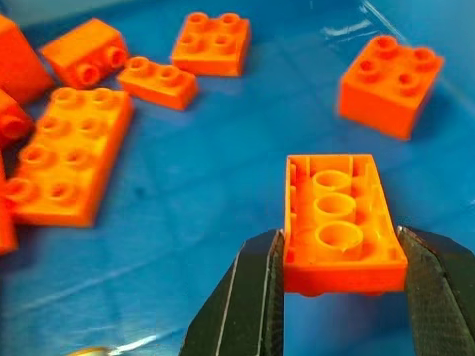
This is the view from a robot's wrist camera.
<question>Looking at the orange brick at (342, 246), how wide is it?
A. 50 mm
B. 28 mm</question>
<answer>B</answer>
